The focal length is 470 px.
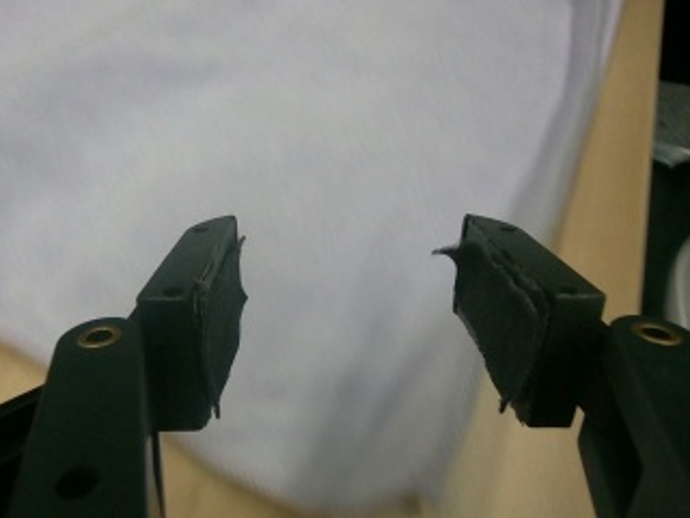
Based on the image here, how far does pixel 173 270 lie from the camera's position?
0.08 metres

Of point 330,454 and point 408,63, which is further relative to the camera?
point 408,63

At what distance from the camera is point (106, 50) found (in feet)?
0.82

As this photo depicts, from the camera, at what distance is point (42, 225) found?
0.19 meters

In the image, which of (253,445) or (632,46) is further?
(632,46)

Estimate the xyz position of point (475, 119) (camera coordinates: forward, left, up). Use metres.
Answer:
(0.247, -0.067, 0.072)

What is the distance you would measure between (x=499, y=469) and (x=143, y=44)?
0.887ft

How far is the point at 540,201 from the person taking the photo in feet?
0.73

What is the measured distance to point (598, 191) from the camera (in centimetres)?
22.9

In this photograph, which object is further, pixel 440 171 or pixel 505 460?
pixel 440 171

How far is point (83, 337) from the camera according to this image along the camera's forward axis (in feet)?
0.23

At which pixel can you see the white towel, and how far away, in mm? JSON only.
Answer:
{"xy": [292, 130], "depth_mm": 229}

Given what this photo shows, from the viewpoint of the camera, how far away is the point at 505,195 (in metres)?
0.22

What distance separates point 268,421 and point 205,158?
124 mm

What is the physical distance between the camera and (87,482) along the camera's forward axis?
49 millimetres

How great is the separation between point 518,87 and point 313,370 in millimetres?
198

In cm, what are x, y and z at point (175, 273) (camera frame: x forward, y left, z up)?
(8.3, 3.1, -0.3)

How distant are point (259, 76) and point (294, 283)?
128 mm
